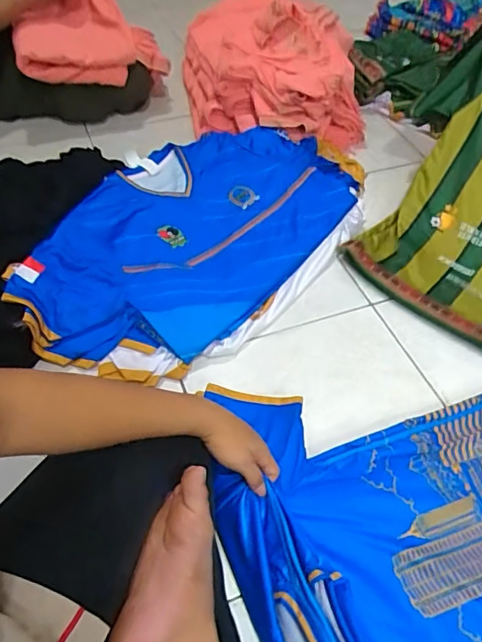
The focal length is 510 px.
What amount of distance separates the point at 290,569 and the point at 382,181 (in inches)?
40.40

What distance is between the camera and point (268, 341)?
93.4 cm

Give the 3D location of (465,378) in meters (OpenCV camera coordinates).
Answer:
(0.385, 0.100, 0.858)

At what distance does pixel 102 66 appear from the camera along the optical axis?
1371 millimetres

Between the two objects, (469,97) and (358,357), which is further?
(469,97)

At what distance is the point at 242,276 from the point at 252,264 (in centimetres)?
3.9

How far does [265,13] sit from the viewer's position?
4.878 feet

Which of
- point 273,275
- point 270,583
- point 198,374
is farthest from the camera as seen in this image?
point 273,275

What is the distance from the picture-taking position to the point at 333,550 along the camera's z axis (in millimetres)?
685

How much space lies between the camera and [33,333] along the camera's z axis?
874 mm

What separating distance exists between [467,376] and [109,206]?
764 mm

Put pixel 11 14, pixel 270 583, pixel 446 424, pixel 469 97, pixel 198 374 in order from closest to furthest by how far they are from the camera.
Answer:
pixel 270 583, pixel 446 424, pixel 198 374, pixel 469 97, pixel 11 14

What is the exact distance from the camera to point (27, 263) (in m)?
0.914

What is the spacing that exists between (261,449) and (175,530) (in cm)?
17.5

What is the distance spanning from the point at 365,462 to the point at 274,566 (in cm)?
21.8

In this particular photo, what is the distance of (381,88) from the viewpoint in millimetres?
1484

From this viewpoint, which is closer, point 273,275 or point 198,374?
point 198,374

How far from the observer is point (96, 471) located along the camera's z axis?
597mm

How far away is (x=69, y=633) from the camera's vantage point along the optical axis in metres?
0.481

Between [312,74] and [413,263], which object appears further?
[312,74]

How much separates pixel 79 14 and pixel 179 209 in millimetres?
811

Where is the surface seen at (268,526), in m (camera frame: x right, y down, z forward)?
(0.035, 0.263, 0.632)

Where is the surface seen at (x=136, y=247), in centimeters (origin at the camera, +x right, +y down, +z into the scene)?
(-20.4, -14.1, 101.5)
